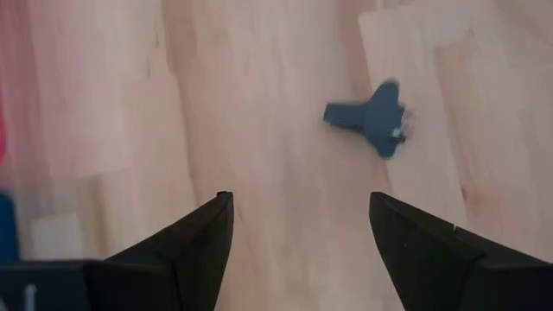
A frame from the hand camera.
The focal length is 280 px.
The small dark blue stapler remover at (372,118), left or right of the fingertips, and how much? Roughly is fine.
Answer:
right by 4 centimetres
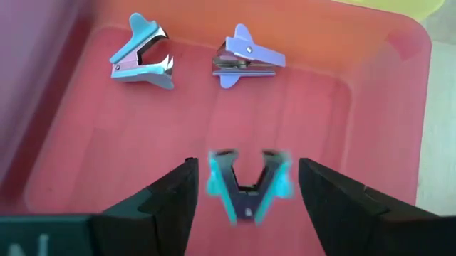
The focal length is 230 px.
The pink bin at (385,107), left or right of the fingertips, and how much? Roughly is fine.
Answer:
right by 9 centimetres
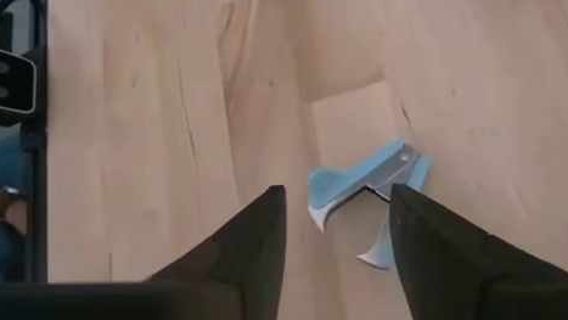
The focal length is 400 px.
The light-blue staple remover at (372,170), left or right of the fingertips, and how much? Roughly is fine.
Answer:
right by 2 centimetres
